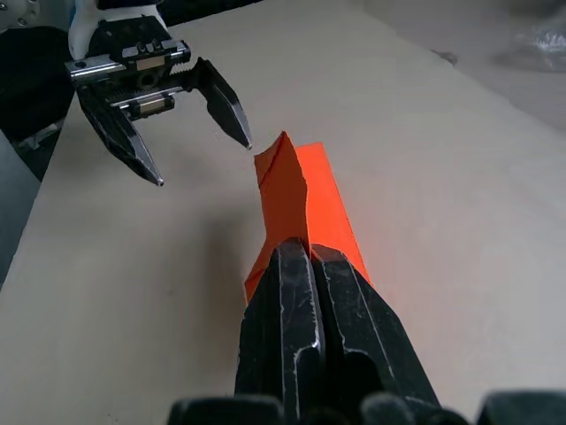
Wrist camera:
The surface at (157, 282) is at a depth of 20.5 centimetres.
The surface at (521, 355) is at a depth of 14.0 centimetres.
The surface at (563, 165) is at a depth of 20.3 centimetres.
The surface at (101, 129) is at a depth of 19.0 centimetres.
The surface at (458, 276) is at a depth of 17.0 centimetres.
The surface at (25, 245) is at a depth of 24.7 centimetres.
